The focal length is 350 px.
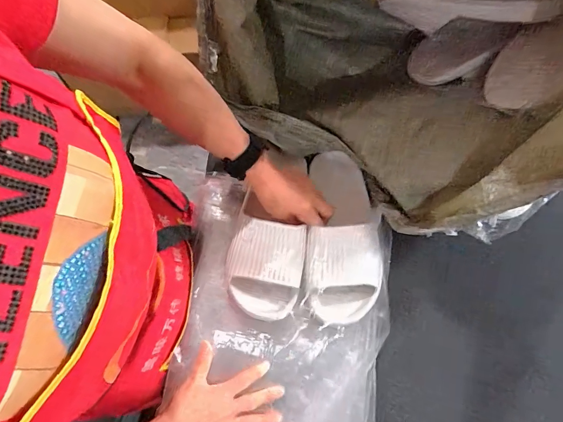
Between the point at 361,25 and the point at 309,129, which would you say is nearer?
the point at 309,129

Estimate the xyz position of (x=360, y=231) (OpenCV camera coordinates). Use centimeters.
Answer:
(10.3, 2.7, 45.6)

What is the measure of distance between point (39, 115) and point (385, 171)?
42.6 centimetres

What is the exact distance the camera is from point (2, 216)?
0.548 feet

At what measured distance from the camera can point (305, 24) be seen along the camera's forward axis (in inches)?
23.23

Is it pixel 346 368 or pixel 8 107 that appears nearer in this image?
pixel 8 107

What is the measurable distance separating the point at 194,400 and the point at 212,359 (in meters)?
0.05

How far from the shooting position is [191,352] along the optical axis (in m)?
0.47

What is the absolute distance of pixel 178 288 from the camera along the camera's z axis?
437 millimetres

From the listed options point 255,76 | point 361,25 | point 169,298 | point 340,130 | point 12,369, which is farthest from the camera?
point 361,25

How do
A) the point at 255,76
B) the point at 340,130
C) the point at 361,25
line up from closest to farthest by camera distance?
the point at 255,76 < the point at 340,130 < the point at 361,25

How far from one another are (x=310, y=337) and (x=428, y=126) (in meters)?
0.33

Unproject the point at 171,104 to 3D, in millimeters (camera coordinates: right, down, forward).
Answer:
(-120, -116, 375)

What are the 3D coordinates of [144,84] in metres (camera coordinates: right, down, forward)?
(-0.140, -0.130, 0.351)

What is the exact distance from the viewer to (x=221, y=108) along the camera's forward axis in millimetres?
399

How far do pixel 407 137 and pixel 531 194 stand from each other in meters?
0.17

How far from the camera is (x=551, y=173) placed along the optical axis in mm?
351

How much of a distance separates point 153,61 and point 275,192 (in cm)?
20.6

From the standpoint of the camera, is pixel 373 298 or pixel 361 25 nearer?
pixel 373 298

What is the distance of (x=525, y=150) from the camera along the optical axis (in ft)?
1.26

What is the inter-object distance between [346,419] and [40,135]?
0.47 m

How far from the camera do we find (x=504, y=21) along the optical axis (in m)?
0.44

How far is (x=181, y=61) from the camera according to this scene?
350 millimetres
